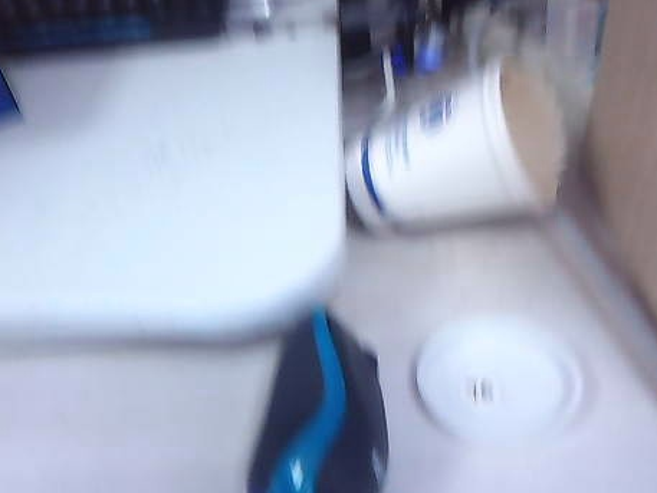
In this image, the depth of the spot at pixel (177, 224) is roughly 31.3 cm.
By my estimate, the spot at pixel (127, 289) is 28.2 cm from the camera.
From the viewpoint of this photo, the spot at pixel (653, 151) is 30.0 cm away.
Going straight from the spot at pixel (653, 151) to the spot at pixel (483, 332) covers 11.1 cm.
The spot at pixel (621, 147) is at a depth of 33.2 cm.
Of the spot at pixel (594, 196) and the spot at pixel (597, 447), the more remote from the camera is the spot at pixel (594, 196).
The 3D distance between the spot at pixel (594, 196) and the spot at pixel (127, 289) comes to 25.6 cm.
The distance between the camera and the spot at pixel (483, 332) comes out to 31.0 cm.
